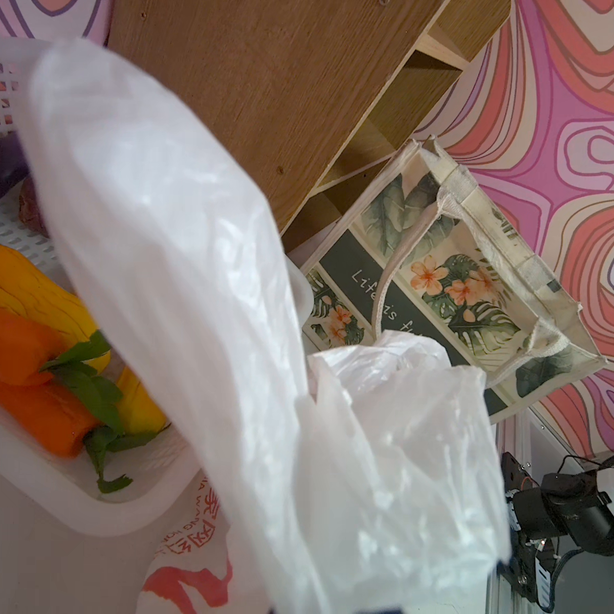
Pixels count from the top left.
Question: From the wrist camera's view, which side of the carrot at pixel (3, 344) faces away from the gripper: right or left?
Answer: Left.

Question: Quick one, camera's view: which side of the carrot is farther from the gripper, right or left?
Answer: Left.

